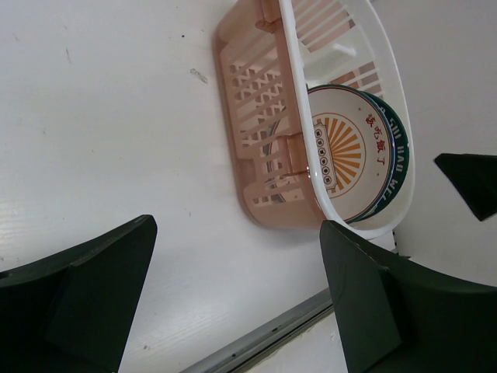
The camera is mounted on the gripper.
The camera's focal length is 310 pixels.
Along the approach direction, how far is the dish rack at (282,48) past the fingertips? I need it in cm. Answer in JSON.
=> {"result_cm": 26.0}
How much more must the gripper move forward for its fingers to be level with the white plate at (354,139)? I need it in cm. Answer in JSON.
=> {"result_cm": 23.0}
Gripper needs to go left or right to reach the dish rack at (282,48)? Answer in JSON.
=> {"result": "right"}
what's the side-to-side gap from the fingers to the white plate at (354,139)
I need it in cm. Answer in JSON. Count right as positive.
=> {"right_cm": 14.6}
